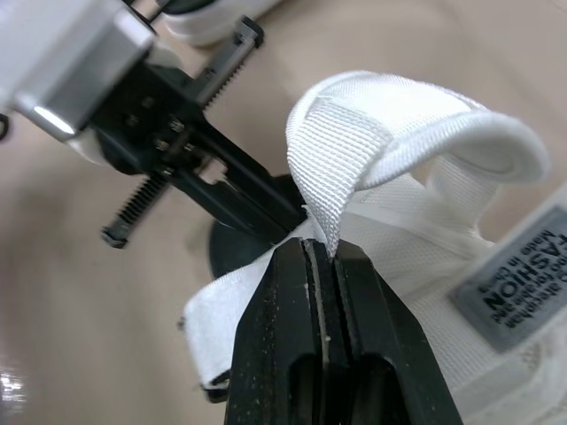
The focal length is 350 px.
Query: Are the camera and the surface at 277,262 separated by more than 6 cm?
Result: Yep.
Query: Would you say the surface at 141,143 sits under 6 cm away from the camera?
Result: Nope.
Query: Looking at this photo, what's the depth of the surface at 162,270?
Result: Estimated at 20.4 cm.
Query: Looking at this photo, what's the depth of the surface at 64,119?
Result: 9.0 cm, roughly.
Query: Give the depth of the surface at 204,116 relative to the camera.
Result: Maybe 14.8 cm.
